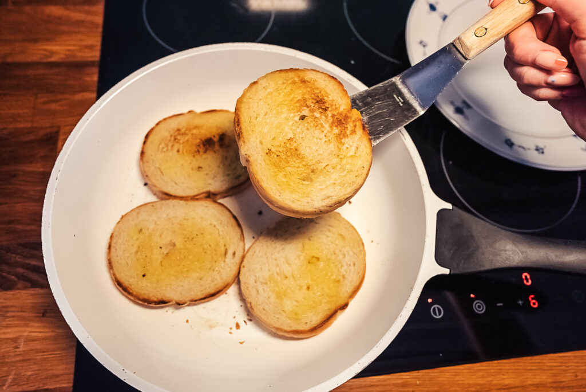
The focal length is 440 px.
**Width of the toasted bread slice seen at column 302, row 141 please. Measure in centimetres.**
9.8 cm

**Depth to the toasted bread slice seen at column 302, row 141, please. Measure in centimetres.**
28.4 cm

